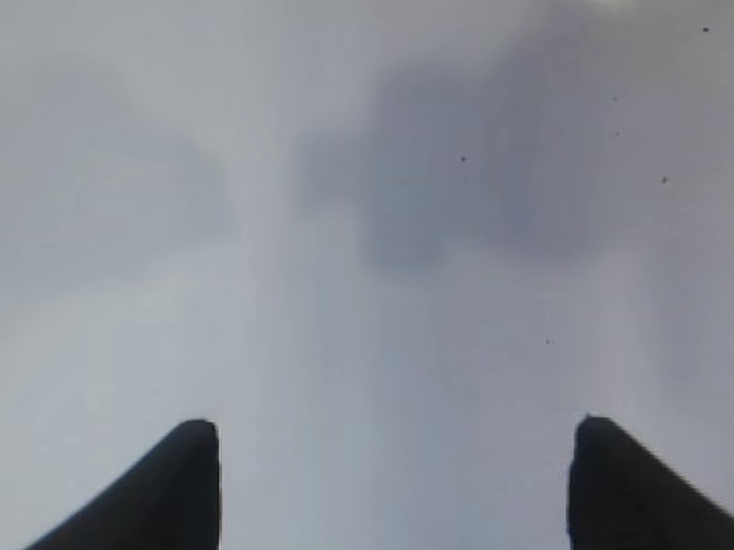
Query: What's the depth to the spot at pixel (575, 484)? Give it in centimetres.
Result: 11.5 centimeters
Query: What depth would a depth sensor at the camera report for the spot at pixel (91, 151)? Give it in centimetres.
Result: 23.3 centimeters
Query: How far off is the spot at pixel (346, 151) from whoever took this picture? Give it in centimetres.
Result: 24.1 centimeters
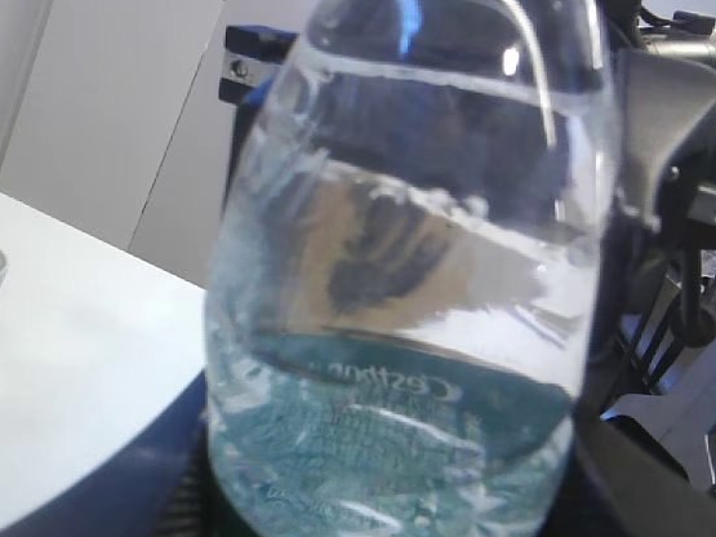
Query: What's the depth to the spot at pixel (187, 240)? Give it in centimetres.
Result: 177.9 centimeters
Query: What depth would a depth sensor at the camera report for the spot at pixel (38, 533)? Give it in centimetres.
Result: 6.9 centimeters
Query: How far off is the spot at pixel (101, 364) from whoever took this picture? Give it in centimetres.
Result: 56.3 centimeters
